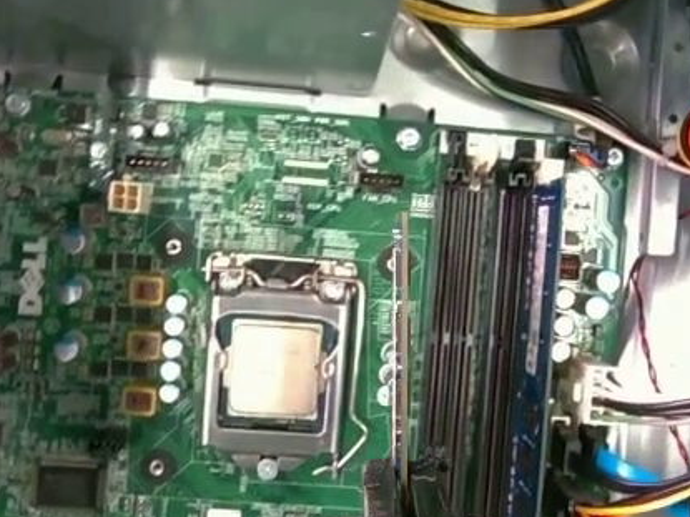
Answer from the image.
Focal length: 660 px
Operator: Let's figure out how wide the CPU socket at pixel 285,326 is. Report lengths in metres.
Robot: Maybe 0.046 m.
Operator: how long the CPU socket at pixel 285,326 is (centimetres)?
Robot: Estimated 7.1 cm.
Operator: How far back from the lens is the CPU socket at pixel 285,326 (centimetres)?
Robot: The depth is 22.0 cm.
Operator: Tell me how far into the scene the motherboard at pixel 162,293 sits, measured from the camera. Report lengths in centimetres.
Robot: About 21.6 cm.
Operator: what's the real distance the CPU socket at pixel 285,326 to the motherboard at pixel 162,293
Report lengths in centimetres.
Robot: They're about 4.2 cm apart.
